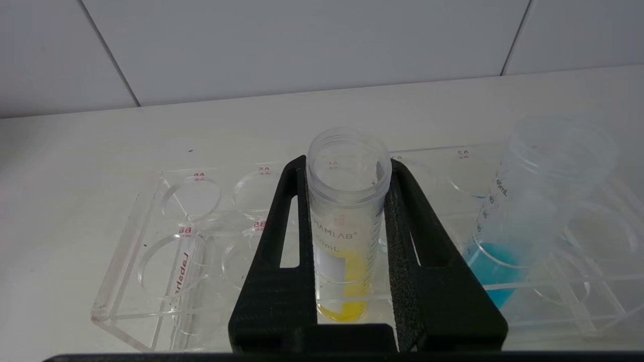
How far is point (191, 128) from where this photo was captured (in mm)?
326

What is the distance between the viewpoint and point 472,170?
0.881 feet

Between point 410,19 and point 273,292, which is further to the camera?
point 410,19

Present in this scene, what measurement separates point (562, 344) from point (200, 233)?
9.37 inches

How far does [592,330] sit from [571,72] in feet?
0.956

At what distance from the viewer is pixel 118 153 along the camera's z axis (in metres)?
0.308

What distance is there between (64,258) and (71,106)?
0.204 meters

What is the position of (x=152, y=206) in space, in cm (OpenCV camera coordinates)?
(-13.5, 2.3, 26.2)

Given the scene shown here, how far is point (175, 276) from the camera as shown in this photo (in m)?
0.221

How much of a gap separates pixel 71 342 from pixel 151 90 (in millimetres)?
248

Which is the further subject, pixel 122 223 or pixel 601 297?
pixel 122 223

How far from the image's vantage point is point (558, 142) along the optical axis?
0.108m

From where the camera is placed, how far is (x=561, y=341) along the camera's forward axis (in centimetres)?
18.1

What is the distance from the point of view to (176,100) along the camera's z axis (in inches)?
14.14

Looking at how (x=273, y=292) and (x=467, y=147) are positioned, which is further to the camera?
(x=467, y=147)

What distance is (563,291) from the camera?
0.647 feet

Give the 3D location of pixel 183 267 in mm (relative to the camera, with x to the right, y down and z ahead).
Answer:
(-93, 61, 224)

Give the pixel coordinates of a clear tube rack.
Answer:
(151, 281)
